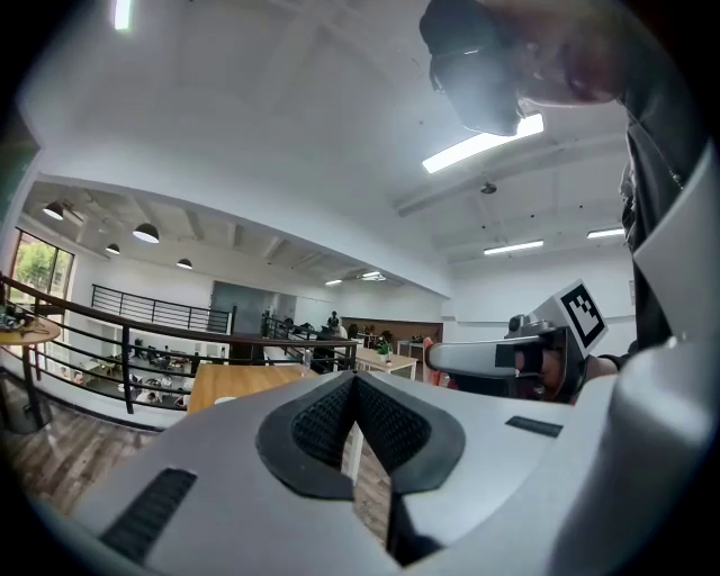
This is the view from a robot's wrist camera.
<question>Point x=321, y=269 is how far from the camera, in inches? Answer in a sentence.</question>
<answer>Point x=321, y=269 is at a depth of 253.7 inches.</answer>
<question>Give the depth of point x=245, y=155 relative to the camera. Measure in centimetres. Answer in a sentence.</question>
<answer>Point x=245, y=155 lies at roughly 131.1 centimetres from the camera.</answer>
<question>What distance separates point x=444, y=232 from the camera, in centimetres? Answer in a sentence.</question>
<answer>Point x=444, y=232 has a depth from the camera of 322.0 centimetres.</answer>
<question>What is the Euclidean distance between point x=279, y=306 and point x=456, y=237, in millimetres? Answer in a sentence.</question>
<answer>Taking depth into account, point x=279, y=306 and point x=456, y=237 are 6453 millimetres apart.</answer>
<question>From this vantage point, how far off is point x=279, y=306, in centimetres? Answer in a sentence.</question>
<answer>Measured from the camera, point x=279, y=306 is 652.6 centimetres away.</answer>
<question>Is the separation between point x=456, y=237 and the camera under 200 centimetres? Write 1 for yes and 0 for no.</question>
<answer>0</answer>
